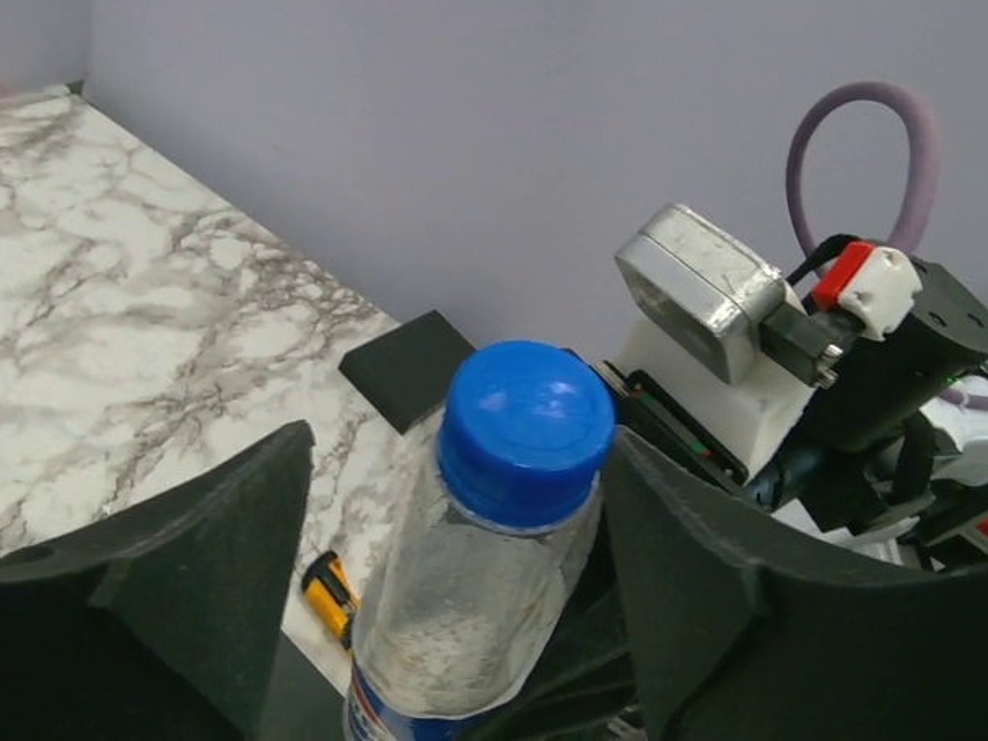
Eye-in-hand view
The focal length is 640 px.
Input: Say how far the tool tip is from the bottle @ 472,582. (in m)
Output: 0.032
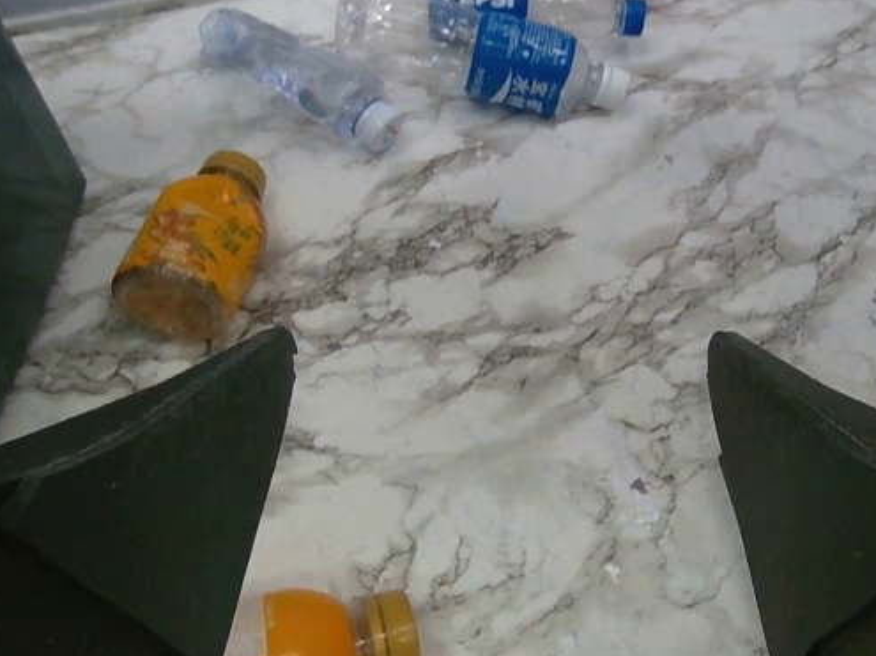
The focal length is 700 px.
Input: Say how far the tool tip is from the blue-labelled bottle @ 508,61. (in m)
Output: 0.368
